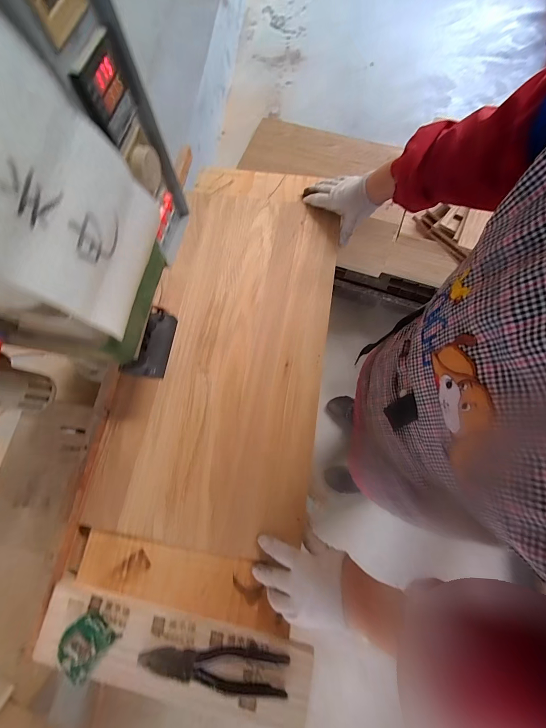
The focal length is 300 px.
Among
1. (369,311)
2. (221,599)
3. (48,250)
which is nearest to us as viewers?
(48,250)

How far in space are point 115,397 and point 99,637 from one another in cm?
31.7

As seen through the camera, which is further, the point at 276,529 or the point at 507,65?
the point at 507,65

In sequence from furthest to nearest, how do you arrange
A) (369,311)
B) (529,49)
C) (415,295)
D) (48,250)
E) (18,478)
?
(529,49), (369,311), (415,295), (18,478), (48,250)

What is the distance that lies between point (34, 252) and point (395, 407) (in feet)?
1.22

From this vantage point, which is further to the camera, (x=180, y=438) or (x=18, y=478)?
(x=18, y=478)

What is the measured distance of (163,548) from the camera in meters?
0.45

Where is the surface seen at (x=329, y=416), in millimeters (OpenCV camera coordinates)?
(238, 219, 1254)

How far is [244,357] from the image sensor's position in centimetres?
51.1

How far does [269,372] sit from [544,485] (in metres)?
0.37

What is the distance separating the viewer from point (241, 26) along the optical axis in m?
1.75

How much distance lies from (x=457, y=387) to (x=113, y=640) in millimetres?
521

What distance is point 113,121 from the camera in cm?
22.7

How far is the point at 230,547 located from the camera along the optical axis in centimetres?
43.0

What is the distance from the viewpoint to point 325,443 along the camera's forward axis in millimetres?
1255

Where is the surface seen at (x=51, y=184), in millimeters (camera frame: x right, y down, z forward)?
(-131, -106, 177)

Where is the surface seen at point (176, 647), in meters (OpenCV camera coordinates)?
(-0.127, 0.373, 0.394)

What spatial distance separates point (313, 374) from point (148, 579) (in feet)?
1.28

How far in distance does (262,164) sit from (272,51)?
1.50 m

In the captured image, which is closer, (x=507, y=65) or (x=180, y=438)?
(x=180, y=438)

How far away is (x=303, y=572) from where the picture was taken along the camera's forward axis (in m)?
0.38

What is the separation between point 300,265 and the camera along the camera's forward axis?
56.7 centimetres

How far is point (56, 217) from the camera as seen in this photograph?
0.602ft
